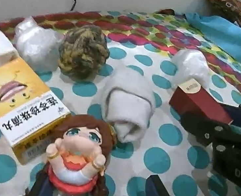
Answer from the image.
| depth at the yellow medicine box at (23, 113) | 13 centimetres |
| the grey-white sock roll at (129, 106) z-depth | 15 centimetres |
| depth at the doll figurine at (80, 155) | 11 centimetres |
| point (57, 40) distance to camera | 19 centimetres |
